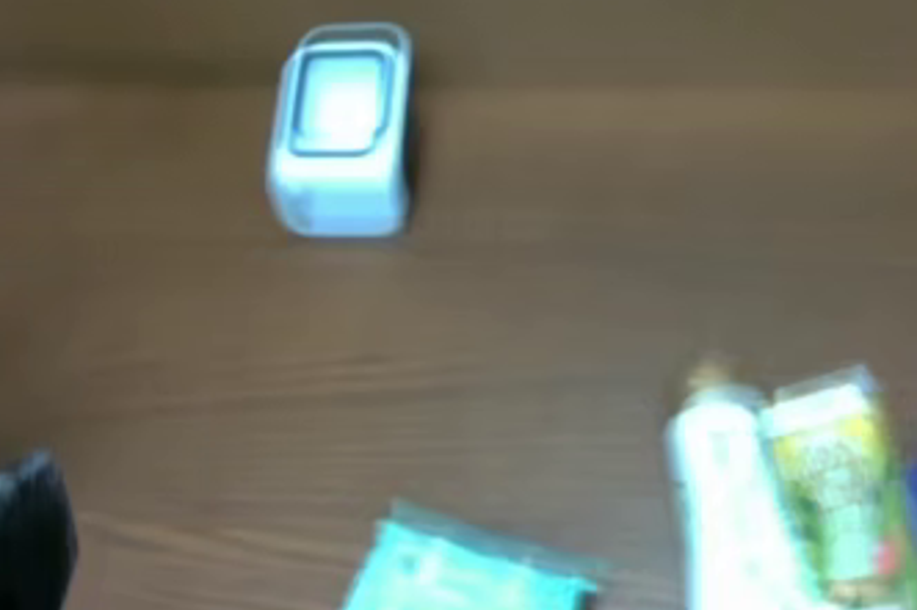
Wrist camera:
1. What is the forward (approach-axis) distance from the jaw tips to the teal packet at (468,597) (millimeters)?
253 mm.
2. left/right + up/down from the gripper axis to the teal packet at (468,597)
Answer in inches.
Left by 0.7 in / down by 12.3 in.
